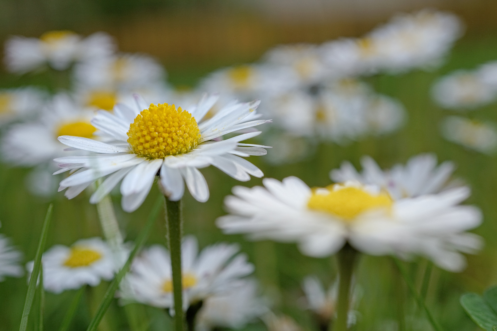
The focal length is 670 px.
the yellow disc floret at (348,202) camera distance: 6 cm.
